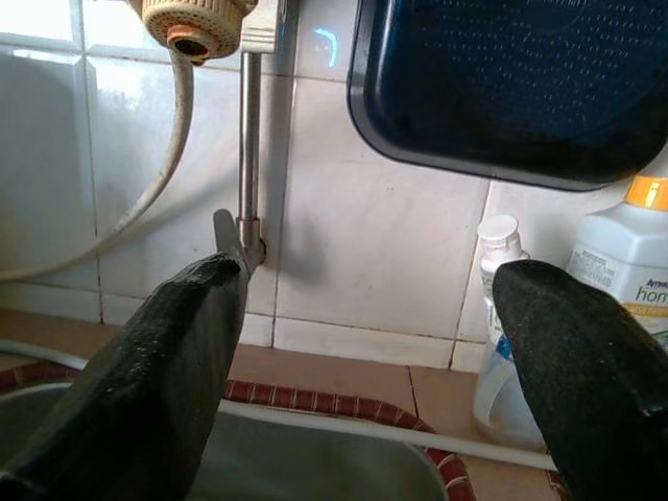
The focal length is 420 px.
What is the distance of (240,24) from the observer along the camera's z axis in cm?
18.5

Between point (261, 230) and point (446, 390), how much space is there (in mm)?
243

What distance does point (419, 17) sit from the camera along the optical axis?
1.022ft

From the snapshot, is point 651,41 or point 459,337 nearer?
point 651,41

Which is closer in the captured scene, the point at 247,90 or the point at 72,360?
the point at 247,90

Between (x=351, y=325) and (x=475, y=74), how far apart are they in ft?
0.867

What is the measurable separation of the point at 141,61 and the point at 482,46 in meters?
0.299

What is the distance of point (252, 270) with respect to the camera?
38.9 centimetres

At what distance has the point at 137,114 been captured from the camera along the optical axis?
1.308 ft

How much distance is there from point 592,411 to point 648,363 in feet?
0.037

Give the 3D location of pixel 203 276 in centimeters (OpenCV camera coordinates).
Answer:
(-2.5, 0.6, 8.2)

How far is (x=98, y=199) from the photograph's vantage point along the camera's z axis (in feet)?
1.386

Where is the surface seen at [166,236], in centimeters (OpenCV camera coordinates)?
(-16.9, -0.9, 42.8)

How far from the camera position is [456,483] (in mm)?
313

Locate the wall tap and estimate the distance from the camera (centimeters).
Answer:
(249, 157), 36.7 centimeters

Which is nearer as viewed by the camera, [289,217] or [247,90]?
[247,90]

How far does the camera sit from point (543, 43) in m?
0.314

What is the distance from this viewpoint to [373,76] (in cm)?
33.9
